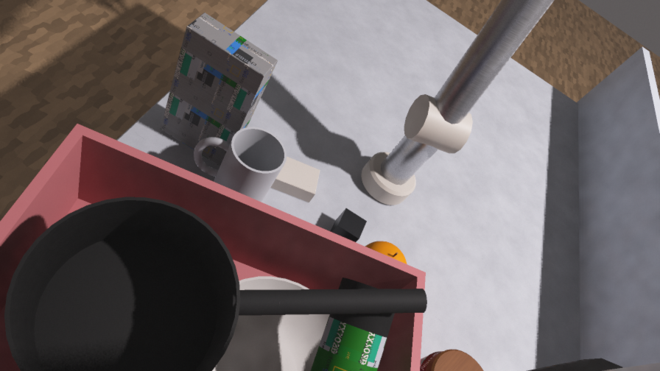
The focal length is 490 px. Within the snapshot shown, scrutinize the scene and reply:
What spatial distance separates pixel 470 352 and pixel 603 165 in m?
0.56

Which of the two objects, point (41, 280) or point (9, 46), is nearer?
point (41, 280)

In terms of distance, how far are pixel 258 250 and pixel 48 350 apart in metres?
0.23

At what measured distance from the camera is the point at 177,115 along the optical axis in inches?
24.89

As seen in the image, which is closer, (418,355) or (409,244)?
(418,355)

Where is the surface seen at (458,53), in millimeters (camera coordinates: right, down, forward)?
(298, -307, 1133)

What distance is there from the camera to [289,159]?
0.70 meters

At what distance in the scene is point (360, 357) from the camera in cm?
44.6

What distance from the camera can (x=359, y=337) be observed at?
44.9 centimetres

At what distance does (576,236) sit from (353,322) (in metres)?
0.66

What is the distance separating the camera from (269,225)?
529 mm

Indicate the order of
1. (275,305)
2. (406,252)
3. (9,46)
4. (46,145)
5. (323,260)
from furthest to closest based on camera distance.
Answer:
1. (9,46)
2. (46,145)
3. (406,252)
4. (323,260)
5. (275,305)

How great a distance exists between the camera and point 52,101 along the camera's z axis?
1.52 metres

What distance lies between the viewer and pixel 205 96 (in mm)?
591

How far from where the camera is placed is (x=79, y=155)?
1.619 ft

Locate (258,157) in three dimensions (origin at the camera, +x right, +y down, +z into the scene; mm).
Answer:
(-93, -37, 642)

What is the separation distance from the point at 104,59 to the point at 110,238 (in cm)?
143.2
